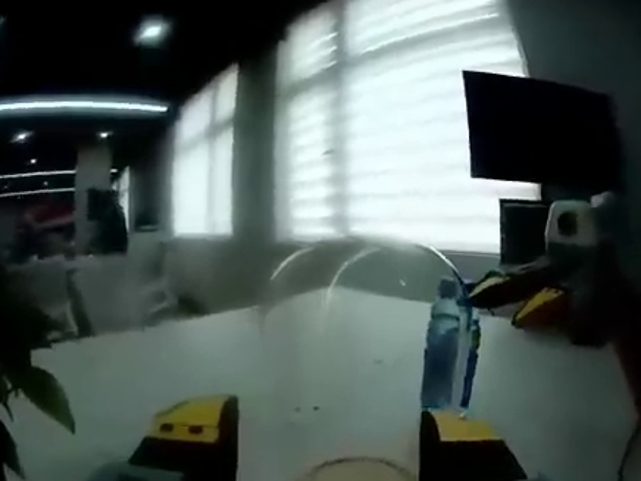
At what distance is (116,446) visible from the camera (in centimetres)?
31.5

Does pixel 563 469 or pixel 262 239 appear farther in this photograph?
pixel 262 239

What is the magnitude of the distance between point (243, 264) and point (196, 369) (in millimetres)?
1993

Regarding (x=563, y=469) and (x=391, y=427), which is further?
(x=391, y=427)

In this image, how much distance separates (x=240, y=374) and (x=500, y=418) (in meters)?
0.520

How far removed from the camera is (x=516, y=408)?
0.391 metres

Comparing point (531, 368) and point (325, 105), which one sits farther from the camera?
point (325, 105)

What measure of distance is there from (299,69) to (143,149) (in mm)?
3475

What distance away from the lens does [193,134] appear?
3093mm

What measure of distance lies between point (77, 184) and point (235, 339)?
4.546 m

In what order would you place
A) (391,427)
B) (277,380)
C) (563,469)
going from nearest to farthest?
(563,469), (391,427), (277,380)

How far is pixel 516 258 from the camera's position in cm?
87.0

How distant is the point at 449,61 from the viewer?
4.201ft

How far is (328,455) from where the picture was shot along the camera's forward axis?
346 millimetres

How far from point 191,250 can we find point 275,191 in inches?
60.81

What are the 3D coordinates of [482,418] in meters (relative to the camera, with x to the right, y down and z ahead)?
(0.256, 0.275, 0.382)

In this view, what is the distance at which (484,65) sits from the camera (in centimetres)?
115.9

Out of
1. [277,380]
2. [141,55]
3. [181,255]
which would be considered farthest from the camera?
[181,255]

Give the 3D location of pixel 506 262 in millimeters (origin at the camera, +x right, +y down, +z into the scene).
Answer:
(610, 59, 892)

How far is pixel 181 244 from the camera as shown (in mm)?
3405

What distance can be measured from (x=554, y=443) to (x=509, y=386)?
0.635 ft

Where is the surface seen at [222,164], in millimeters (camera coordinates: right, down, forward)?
(-891, -710, 2695)

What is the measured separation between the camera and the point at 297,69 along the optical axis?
1990 millimetres
